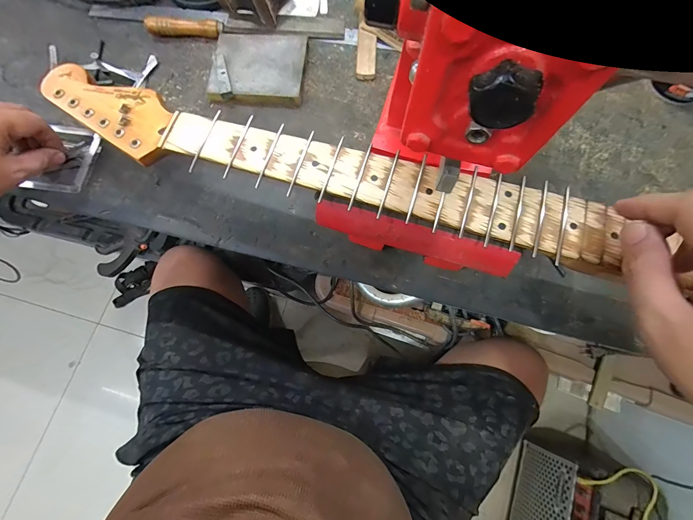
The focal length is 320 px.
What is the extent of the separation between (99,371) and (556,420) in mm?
1531

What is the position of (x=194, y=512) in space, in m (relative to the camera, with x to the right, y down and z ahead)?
(-0.126, 0.209, 0.261)

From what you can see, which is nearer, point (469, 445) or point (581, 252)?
point (581, 252)

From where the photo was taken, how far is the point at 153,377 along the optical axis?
0.483 meters

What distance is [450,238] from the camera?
0.276 m

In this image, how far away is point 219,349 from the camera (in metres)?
0.501

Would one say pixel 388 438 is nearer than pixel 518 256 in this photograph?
No

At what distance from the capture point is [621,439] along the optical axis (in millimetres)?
843

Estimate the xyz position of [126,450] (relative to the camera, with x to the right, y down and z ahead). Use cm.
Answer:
(-31.6, 27.3, 45.3)

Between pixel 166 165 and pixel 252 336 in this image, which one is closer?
pixel 166 165

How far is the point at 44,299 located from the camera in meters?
1.126

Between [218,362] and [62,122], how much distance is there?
388mm

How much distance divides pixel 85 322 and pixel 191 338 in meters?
1.005

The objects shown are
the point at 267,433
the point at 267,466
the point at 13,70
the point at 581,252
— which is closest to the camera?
the point at 581,252

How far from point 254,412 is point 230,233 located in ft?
0.765

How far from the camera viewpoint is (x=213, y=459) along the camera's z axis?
330 mm

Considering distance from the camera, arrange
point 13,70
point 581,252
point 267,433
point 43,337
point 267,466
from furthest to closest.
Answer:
point 43,337, point 13,70, point 267,433, point 267,466, point 581,252

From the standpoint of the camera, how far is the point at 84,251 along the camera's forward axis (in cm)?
113.7

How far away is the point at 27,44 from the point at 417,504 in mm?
814

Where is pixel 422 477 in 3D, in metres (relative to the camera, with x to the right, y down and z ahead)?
(0.103, 0.296, 0.428)

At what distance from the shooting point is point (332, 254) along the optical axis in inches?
13.88

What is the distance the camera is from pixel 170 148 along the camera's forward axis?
0.302m

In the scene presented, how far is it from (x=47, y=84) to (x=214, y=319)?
0.357 m
